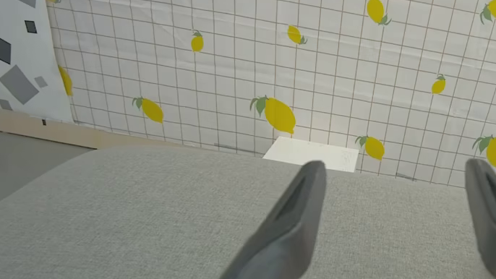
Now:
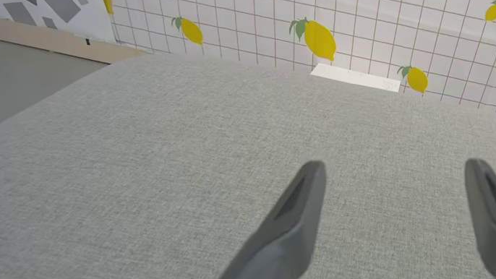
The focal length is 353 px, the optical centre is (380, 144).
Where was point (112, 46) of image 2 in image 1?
[69, 126]
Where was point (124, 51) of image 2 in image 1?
[82, 131]
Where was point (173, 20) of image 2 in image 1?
[134, 100]
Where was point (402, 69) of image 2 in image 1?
[359, 139]
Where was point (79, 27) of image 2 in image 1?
[35, 108]
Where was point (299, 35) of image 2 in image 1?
[260, 111]
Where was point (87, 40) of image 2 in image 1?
[43, 121]
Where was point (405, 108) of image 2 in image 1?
[353, 189]
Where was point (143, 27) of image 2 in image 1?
[103, 107]
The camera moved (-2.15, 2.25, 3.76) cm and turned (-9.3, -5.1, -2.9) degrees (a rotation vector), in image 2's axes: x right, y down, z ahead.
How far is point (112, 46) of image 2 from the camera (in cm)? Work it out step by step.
Same point in image 1: (69, 126)
Lens distortion: too large to triangulate
Estimated depth ≈ 96.1 cm
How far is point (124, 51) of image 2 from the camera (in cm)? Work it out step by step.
Same point in image 1: (82, 131)
Lens distortion: too large to triangulate
Estimated depth ≈ 96.8 cm
